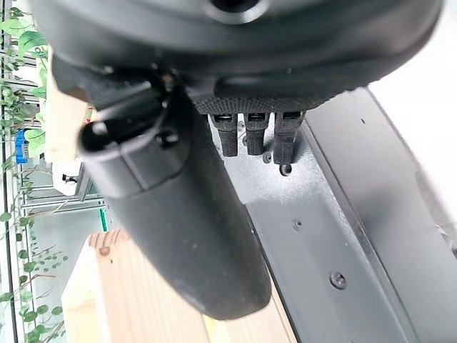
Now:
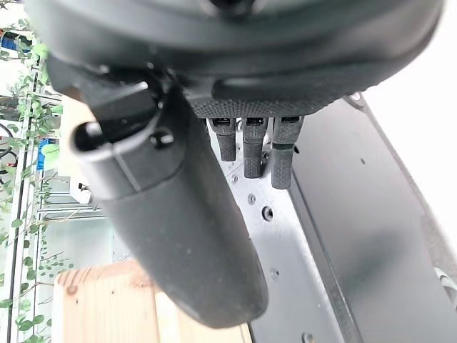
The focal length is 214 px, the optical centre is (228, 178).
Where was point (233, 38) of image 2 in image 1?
on the gripper
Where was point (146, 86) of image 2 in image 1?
on the gripper
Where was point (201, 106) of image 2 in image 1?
on the gripper
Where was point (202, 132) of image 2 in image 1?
on the gripper
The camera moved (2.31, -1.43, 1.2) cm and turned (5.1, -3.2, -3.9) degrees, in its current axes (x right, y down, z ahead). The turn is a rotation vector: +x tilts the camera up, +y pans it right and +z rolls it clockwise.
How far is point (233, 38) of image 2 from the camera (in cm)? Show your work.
Match in image 1: it moves with the camera, so can't triangulate
Depth ≈ 4.3 cm
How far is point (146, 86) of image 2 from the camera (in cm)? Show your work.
Match in image 1: it moves with the camera, so can't triangulate
Depth ≈ 5.0 cm
